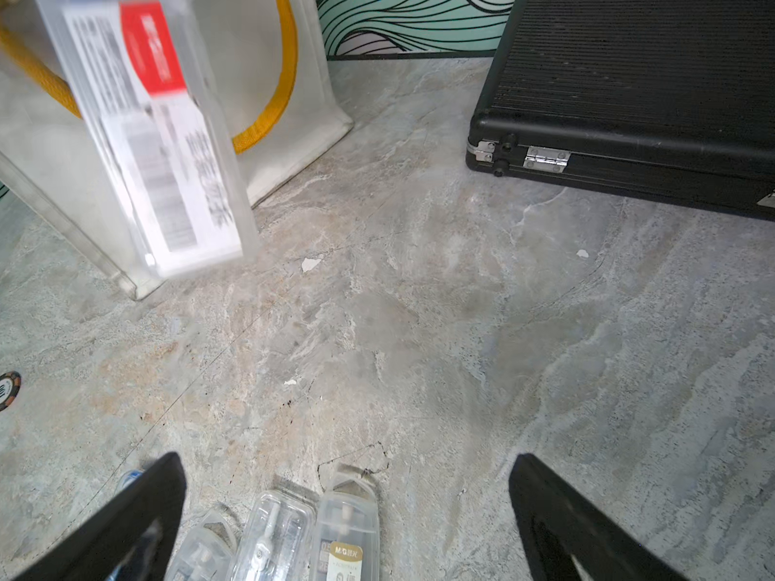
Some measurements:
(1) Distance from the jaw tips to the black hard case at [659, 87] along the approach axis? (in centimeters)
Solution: 23.7 cm.
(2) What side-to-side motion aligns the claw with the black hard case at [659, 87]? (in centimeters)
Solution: 24.9 cm to the right.
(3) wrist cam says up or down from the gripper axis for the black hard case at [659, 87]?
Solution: Up.
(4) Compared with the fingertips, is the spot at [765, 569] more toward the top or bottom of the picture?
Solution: Bottom.
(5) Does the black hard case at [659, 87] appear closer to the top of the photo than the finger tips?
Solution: Yes.
